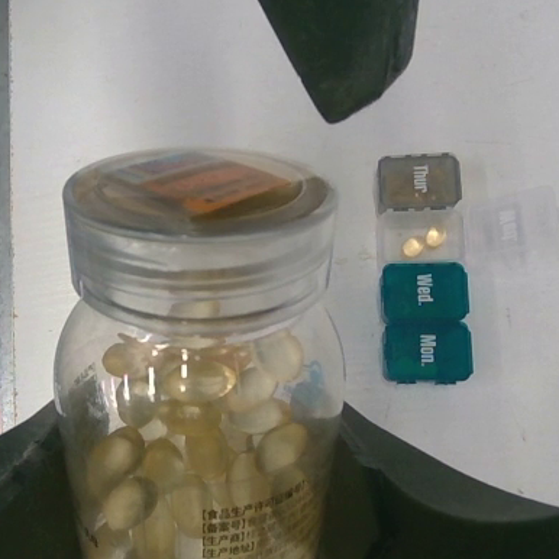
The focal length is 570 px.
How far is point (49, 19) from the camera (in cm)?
35.8
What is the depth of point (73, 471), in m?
0.097
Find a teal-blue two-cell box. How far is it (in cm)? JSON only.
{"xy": [417, 290], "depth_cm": 27.1}
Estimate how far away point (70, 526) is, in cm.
11.0
